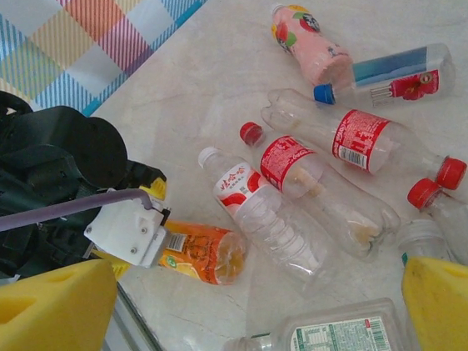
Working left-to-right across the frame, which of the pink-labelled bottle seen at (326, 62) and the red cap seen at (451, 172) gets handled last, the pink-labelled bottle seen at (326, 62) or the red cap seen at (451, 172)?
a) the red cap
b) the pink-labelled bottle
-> a
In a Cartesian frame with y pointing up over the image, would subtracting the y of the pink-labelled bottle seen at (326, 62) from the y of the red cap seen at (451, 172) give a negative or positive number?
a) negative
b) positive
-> a
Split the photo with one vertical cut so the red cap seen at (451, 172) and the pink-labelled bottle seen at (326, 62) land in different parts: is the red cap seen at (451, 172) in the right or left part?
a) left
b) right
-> b
